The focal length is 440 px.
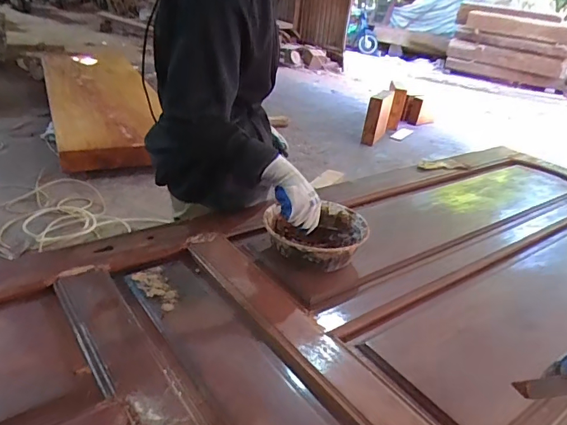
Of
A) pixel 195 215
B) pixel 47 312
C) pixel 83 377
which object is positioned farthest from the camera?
pixel 195 215

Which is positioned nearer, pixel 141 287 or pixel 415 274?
pixel 141 287

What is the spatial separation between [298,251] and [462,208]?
62.4 centimetres

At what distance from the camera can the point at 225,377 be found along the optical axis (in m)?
0.616

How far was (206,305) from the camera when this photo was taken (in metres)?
0.765

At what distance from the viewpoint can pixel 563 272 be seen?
38.30 inches

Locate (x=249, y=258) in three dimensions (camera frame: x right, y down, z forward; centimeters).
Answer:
(-6.9, 9.2, 90.1)

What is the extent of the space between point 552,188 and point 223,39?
1132 mm

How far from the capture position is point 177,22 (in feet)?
3.111

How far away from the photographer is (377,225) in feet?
3.633

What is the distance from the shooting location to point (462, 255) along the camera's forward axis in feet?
3.231

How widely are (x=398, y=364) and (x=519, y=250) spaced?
0.535 m

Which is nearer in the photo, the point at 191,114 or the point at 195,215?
the point at 191,114

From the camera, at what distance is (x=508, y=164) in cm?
154.4

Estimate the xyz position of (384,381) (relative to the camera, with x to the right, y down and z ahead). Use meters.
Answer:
(0.145, 0.242, 0.638)

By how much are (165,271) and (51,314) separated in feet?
0.665

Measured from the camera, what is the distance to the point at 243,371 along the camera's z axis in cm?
63.3

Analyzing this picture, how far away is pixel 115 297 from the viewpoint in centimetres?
74.7

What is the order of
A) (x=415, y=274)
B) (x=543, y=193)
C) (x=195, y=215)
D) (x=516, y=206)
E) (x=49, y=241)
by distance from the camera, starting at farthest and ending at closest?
(x=49, y=241) > (x=543, y=193) > (x=516, y=206) > (x=195, y=215) > (x=415, y=274)

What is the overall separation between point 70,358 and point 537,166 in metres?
1.523

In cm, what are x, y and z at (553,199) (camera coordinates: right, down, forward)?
(80.5, -3.9, 132.6)

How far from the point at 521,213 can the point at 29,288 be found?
46.14 inches

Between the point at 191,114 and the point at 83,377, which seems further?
the point at 191,114
